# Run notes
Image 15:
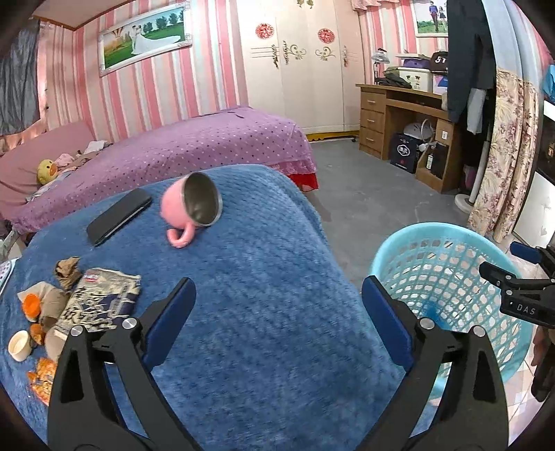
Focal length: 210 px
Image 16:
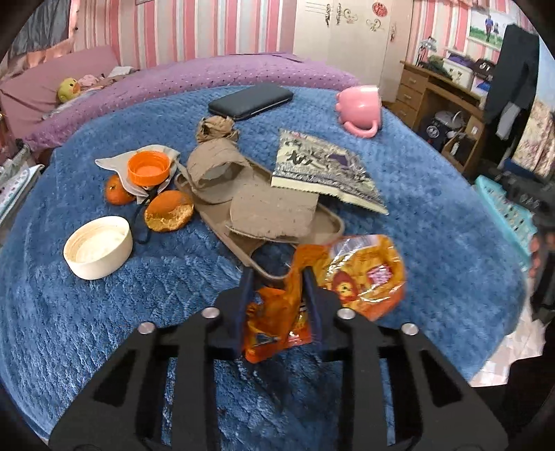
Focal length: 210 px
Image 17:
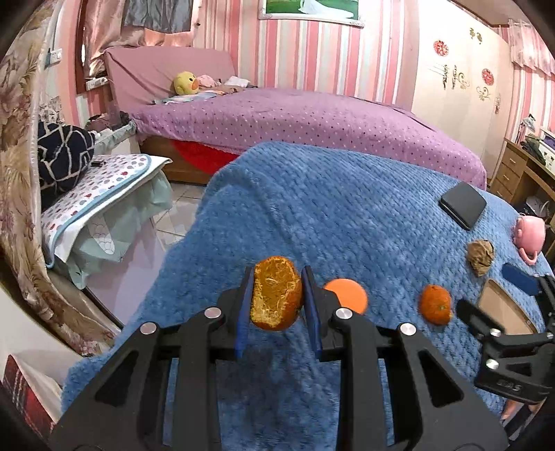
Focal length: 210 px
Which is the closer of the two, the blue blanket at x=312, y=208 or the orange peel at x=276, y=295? The orange peel
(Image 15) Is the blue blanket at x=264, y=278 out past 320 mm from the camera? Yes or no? No
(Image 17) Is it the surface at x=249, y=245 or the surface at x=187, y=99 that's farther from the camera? The surface at x=187, y=99
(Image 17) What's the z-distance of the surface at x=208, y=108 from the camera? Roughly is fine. 972 mm
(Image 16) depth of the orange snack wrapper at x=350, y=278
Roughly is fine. 120 mm
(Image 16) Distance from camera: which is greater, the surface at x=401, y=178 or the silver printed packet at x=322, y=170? The surface at x=401, y=178
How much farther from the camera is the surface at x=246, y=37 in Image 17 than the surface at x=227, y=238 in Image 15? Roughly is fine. 1772 mm
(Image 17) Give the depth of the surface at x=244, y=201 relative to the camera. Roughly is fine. 256 mm
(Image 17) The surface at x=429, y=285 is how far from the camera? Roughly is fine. 158 mm
